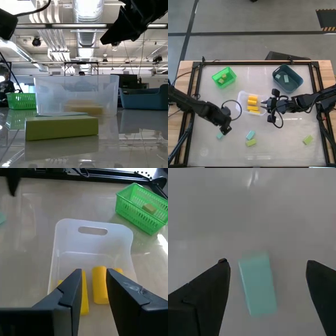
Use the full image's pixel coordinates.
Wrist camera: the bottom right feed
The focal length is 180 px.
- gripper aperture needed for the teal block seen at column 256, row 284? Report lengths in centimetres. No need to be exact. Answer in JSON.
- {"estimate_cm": 3}
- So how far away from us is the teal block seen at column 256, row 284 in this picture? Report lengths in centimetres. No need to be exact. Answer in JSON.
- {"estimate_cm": 19}
